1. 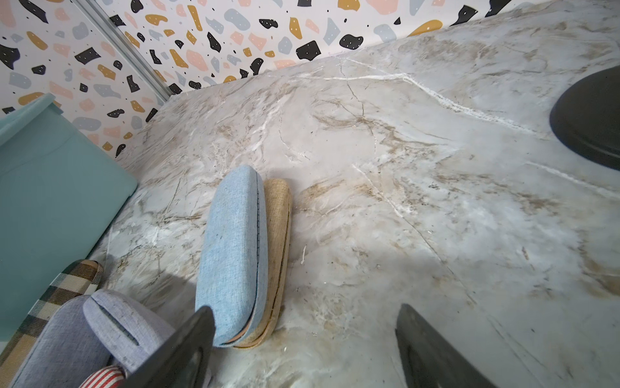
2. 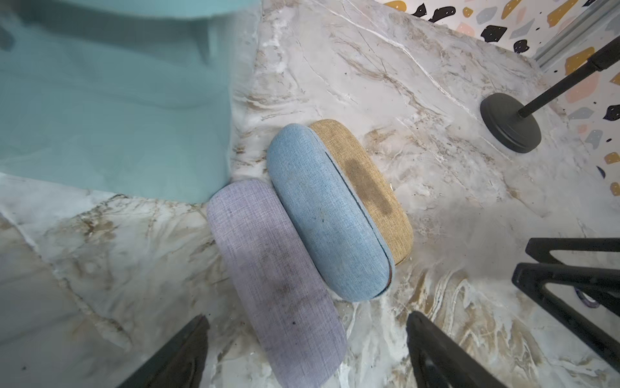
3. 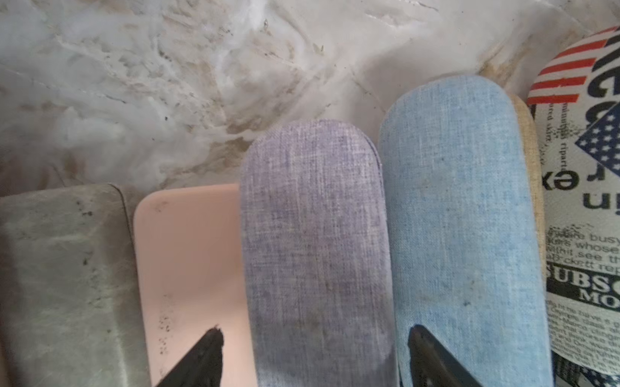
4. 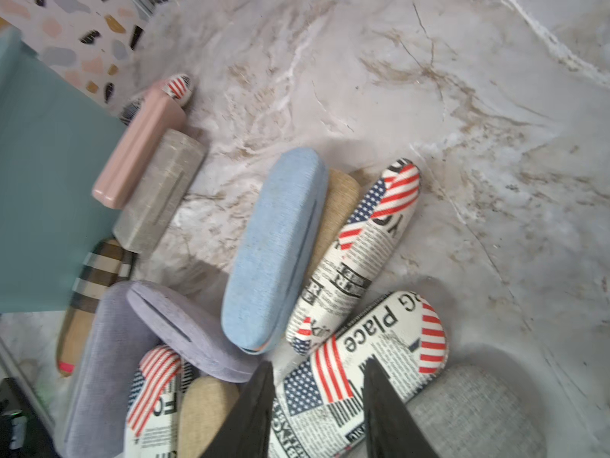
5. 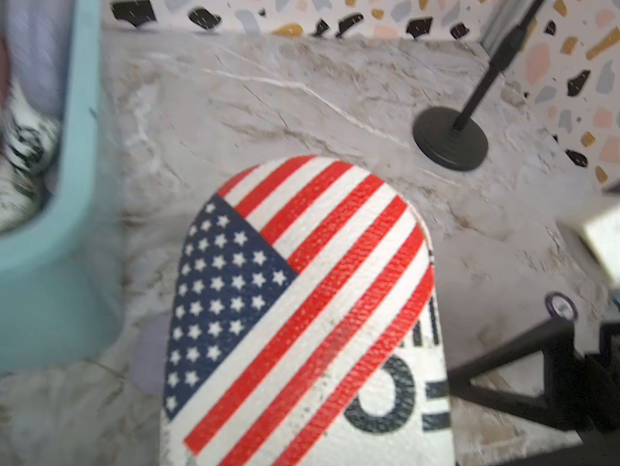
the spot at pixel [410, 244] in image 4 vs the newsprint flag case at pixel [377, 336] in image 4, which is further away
The spot at pixel [410, 244] in image 4

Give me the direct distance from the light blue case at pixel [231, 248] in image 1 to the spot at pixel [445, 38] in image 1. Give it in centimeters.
42.1 centimetres

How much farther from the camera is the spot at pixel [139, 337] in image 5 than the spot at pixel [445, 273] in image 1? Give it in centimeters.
12.3 centimetres

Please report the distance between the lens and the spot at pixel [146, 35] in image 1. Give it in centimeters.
59.1 centimetres

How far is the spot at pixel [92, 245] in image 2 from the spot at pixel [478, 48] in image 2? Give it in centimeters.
70.6 centimetres

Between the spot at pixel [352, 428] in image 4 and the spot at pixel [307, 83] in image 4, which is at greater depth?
The spot at pixel [307, 83] in image 4

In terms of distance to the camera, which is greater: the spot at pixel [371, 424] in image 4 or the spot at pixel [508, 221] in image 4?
The spot at pixel [508, 221] in image 4

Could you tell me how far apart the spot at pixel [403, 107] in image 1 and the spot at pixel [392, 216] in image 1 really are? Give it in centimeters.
15.8 centimetres

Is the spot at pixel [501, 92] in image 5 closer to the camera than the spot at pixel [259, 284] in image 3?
No

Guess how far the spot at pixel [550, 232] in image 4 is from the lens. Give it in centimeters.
17.5 centimetres

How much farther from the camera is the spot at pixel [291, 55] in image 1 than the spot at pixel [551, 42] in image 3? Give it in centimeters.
35.7 centimetres

